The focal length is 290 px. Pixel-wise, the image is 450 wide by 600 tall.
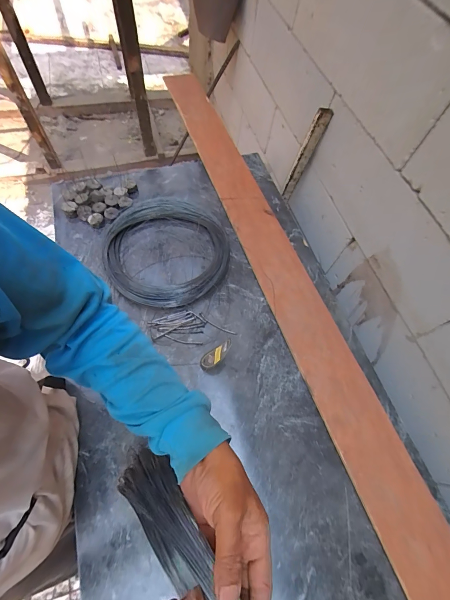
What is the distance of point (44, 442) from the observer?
1.151 feet

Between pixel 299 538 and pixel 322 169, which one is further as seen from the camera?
pixel 322 169

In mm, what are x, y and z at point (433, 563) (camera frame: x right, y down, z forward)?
(329, 417, 453)

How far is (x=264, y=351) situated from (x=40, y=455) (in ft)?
1.372

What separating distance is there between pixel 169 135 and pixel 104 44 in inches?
34.43

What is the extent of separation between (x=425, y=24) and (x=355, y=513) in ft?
2.741

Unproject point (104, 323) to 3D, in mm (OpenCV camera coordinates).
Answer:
(-141, 28, 337)

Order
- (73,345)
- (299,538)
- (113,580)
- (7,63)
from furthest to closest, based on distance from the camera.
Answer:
(7,63) → (299,538) → (113,580) → (73,345)

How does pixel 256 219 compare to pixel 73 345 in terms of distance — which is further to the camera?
pixel 256 219

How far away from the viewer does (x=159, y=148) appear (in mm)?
1767

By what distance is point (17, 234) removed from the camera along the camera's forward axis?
0.268 m

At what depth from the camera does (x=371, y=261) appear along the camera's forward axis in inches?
28.57

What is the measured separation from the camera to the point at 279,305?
26.38 inches

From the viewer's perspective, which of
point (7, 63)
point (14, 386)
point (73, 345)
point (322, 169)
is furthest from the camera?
point (7, 63)

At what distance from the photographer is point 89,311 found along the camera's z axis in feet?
1.081

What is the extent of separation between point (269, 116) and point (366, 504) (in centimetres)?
119.5

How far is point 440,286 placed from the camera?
22.22 inches

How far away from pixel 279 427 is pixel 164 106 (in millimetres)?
2193

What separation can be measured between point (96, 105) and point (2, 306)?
214.6cm

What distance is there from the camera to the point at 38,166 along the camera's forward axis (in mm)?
1624

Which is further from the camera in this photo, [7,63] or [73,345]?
[7,63]

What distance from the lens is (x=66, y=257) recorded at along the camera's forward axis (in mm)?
314

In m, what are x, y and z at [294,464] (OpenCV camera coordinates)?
(0.126, 0.299, 0.522)
